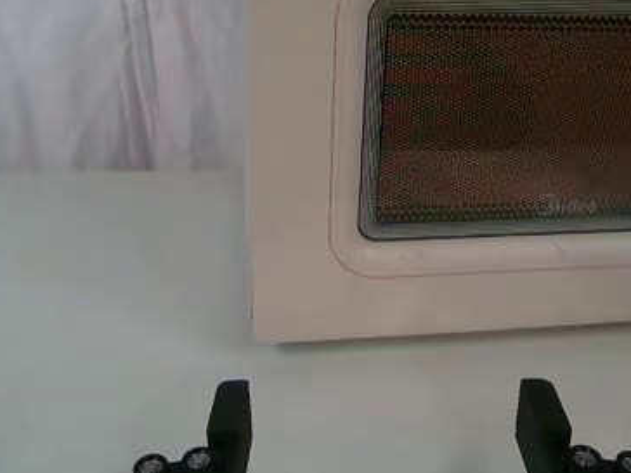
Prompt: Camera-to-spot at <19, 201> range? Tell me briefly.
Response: Somewhere near 23 inches.

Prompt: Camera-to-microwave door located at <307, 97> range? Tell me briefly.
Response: Somewhere near 12 inches.

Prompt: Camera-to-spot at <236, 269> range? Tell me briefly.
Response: Somewhere near 19 inches.

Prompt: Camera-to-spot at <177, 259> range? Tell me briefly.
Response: Somewhere near 20 inches.

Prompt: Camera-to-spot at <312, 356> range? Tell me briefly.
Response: Somewhere near 16 inches.

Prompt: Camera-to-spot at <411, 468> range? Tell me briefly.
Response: Somewhere near 13 inches.

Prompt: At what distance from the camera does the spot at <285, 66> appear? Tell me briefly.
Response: Estimated at 12 inches.

